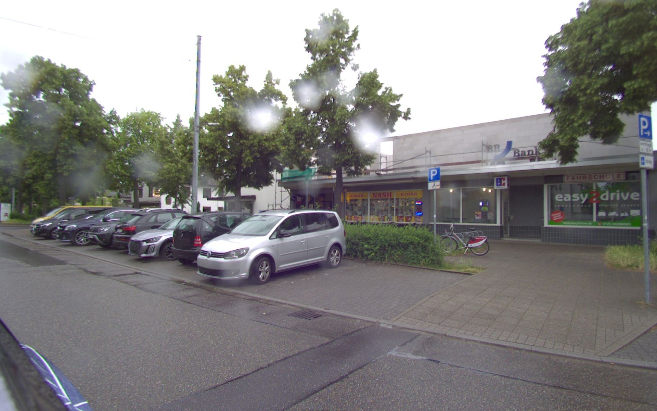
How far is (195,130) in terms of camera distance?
74.2ft

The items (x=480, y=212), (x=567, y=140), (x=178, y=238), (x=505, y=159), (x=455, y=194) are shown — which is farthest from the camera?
(x=455, y=194)

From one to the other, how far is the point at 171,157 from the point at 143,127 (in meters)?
6.87

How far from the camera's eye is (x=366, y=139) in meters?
15.5

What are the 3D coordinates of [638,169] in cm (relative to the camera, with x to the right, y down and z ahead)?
(1371, -147, 1488)

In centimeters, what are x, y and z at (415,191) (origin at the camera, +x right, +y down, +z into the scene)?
(584, -80, 2163)

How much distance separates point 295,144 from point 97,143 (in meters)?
22.1

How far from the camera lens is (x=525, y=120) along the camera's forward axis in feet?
57.2

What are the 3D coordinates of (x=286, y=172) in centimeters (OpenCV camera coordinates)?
(-298, -244, 2729)

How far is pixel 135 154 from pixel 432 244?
31512mm

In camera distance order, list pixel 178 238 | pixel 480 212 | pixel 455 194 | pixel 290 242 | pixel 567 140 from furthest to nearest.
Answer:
pixel 455 194
pixel 480 212
pixel 567 140
pixel 178 238
pixel 290 242

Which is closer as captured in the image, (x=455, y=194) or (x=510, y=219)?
(x=510, y=219)

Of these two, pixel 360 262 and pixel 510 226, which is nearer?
pixel 360 262

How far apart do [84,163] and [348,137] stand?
22562mm

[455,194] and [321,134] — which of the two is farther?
[455,194]

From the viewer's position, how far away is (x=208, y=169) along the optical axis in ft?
68.3

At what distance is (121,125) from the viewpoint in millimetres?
28916

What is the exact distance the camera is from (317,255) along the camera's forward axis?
897cm

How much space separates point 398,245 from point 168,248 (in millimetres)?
6664

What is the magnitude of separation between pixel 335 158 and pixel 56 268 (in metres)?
10.8

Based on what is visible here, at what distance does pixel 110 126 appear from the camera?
91.0 feet

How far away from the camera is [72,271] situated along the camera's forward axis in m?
9.26

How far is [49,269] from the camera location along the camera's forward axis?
30.9ft
